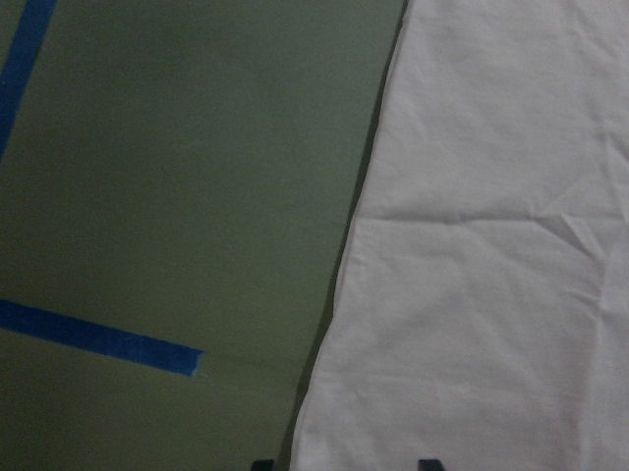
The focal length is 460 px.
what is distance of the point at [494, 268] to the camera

Approximately 17.9 cm.

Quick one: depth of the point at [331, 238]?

Approximately 17.7 cm.

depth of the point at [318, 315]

Approximately 17.5 cm.

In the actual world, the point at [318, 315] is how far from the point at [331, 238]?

Approximately 3.0 cm.

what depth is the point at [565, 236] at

Approximately 18.2 cm.

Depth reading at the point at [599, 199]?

Approximately 18.4 cm.

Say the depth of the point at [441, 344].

Approximately 17.5 cm.

